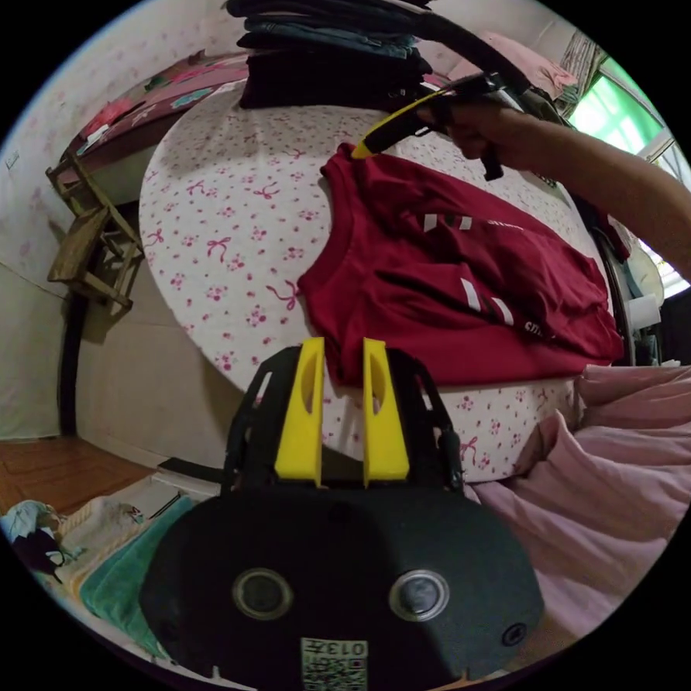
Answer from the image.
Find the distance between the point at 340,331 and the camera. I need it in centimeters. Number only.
18.2
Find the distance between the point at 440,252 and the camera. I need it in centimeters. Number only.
21.8
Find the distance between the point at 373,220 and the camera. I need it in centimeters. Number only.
21.6
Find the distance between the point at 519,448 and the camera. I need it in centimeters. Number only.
20.2
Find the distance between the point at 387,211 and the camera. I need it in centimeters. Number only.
21.5
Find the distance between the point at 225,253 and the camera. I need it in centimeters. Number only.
18.6
